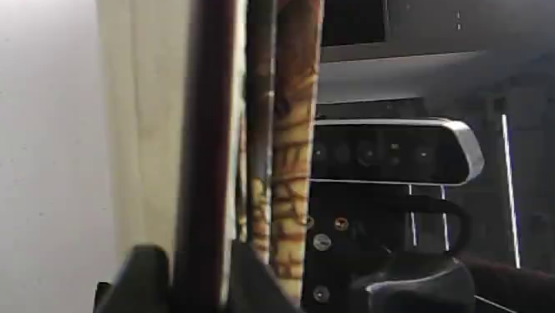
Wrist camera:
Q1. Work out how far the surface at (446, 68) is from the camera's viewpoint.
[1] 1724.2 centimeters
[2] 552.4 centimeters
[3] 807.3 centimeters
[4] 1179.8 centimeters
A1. 2

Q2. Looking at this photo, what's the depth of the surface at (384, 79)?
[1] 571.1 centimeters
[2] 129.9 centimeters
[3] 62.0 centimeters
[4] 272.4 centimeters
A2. 1

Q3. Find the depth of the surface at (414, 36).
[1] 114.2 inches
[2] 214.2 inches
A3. 2

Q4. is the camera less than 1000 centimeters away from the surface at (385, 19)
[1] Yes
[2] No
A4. 1

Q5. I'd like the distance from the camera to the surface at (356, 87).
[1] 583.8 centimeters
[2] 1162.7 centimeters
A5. 1

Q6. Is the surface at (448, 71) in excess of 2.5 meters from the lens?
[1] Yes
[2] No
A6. 1

